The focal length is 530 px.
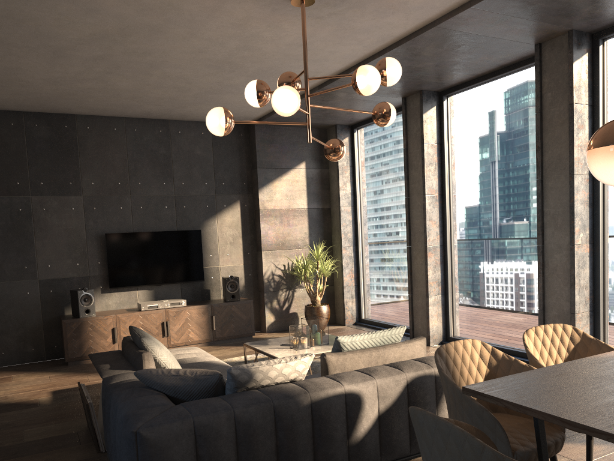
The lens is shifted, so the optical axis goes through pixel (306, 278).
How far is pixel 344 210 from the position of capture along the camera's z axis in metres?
7.94

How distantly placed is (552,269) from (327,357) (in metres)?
2.75

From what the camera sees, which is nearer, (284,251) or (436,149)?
(436,149)

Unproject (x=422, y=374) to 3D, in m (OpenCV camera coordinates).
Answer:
(0.68, 0.56, 3.12)

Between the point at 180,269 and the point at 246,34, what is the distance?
3.70m

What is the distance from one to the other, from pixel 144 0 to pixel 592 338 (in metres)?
3.58

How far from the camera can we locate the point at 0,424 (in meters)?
4.28

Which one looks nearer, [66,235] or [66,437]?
[66,437]

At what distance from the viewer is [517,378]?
7.17 ft

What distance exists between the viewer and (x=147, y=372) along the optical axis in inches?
116

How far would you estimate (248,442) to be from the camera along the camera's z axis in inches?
102

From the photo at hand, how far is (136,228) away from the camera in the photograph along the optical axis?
7054mm

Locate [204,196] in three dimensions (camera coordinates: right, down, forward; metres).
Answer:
(-1.45, -1.16, 7.46)

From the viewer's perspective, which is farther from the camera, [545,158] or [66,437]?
[545,158]

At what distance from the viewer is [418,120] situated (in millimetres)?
6266

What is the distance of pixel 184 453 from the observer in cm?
245

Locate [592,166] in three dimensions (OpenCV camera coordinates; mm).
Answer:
(1003, -394, 1858)

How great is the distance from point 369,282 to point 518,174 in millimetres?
3022

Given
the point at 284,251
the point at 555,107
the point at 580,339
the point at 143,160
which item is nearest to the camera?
the point at 580,339

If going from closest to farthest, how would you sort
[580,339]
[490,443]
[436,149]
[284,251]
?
[490,443], [580,339], [436,149], [284,251]

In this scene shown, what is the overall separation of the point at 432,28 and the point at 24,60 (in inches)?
139

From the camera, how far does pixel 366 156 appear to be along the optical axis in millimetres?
7728

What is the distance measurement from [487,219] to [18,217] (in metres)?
5.50
